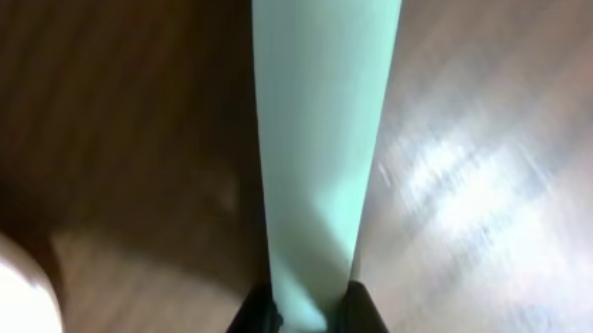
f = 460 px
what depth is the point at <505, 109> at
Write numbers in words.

Seventy-nine millimetres

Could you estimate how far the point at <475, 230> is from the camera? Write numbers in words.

Ninety-one millimetres

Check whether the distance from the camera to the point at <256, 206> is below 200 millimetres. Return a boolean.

True

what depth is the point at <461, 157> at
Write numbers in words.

Eighty-three millimetres

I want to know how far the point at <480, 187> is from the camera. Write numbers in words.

Eighty-seven millimetres

